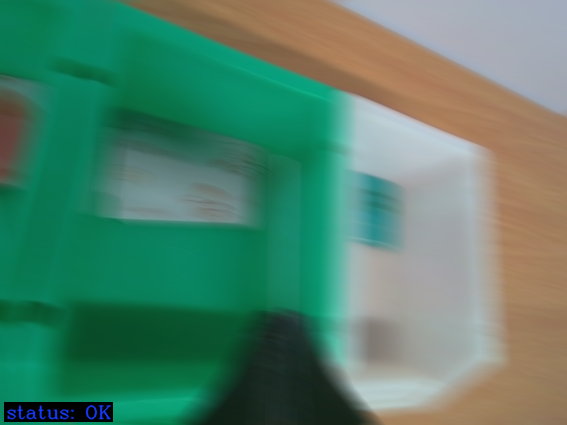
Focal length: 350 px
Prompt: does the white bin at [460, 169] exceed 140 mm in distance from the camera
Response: yes

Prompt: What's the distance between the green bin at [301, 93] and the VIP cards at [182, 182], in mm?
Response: roughly 91 mm

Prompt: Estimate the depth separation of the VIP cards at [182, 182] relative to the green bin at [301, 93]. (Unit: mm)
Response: I'd say 36 mm.

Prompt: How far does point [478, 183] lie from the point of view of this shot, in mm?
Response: About 234 mm.

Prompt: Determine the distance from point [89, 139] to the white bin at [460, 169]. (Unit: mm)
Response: It comes to 228 mm.

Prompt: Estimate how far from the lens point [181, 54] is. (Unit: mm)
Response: Somewhere near 156 mm.

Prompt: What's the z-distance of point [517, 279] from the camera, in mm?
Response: Depth: 362 mm.

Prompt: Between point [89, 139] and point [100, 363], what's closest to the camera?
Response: That would be point [89, 139].

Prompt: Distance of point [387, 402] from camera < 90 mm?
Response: no

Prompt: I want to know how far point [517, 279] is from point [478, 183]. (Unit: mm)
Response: Around 195 mm, point to point.

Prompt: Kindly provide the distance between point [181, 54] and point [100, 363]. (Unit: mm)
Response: It's about 159 mm.

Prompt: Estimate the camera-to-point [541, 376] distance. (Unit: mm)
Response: 351 mm or so.

